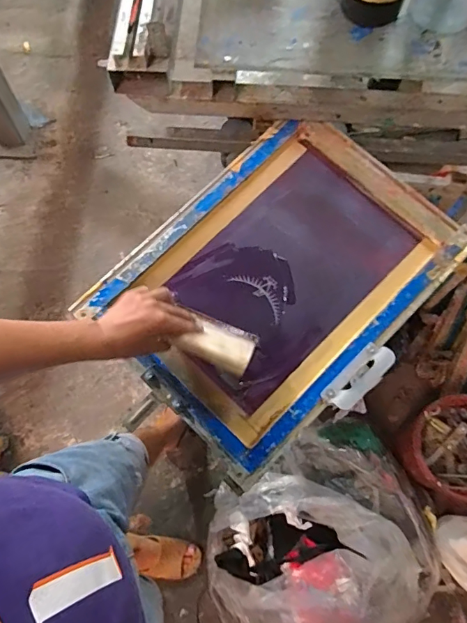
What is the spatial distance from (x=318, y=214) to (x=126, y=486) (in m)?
0.55

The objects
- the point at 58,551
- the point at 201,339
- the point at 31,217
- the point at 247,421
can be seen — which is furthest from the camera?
the point at 31,217

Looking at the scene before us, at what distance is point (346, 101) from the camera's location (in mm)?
772

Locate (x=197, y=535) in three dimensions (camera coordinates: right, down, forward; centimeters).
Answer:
(-9.9, 61.5, 121.6)

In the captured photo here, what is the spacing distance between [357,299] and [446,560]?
2.671 ft

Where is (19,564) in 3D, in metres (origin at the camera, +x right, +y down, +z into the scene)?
(-0.142, 0.169, 0.289)

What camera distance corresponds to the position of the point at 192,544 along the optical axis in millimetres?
1212

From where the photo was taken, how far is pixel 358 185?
31.48 inches

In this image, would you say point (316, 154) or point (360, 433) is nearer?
point (316, 154)

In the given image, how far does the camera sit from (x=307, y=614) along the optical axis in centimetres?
95.5

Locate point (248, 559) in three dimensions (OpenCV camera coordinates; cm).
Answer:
(3.7, 62.6, 111.8)

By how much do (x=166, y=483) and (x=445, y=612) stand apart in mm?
787

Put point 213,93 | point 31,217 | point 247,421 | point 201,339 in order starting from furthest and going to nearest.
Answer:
point 31,217 → point 213,93 → point 247,421 → point 201,339

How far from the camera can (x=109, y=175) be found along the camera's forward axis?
1611 millimetres

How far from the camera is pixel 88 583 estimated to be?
33.2cm

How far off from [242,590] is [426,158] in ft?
3.41

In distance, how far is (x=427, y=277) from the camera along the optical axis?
2.405ft

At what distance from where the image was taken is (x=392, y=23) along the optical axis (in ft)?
2.50

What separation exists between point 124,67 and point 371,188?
45.6 cm

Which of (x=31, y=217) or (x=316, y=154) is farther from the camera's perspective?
(x=31, y=217)

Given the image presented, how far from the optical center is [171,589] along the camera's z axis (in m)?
1.18

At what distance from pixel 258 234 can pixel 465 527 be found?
2.931ft

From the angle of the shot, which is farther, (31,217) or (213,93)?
(31,217)
